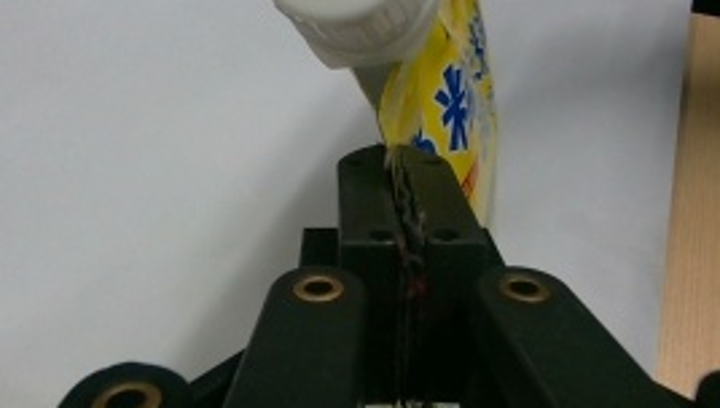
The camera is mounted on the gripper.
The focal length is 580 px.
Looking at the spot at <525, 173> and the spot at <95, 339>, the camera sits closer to the spot at <95, 339>.
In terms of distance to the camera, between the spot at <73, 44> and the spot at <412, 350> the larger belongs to the spot at <73, 44>.
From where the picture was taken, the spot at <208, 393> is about 65 mm away.
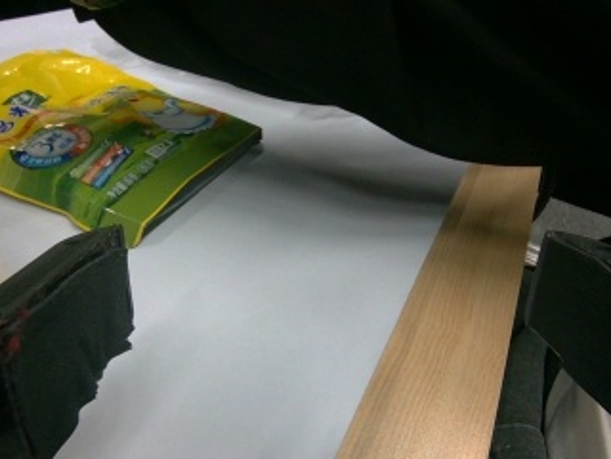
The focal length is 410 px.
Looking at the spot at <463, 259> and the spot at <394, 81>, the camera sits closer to the spot at <394, 81>.
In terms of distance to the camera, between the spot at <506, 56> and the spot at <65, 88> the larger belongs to the spot at <65, 88>.
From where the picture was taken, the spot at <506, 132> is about 192 mm away.
